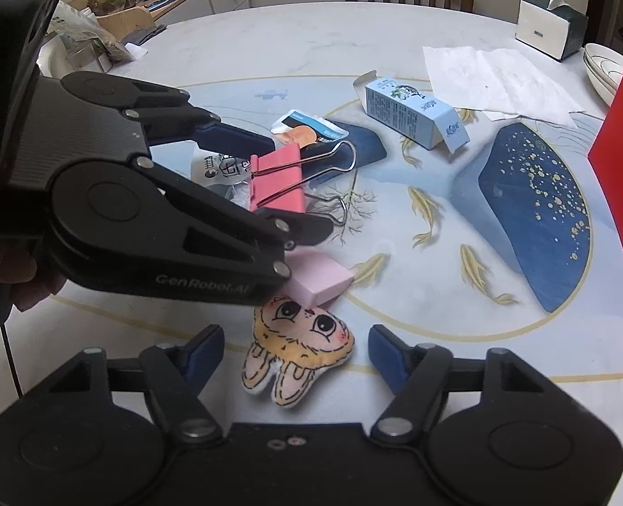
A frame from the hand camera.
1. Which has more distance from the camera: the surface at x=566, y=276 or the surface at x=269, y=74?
The surface at x=269, y=74, I'd say.
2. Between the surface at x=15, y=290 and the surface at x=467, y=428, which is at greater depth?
It would be the surface at x=15, y=290.
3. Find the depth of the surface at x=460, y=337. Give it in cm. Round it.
Looks like 17 centimeters.
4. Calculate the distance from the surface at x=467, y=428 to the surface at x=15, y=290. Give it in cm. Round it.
Just about 18 centimeters.
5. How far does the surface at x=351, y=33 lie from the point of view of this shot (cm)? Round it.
Roughly 39 centimeters from the viewpoint.
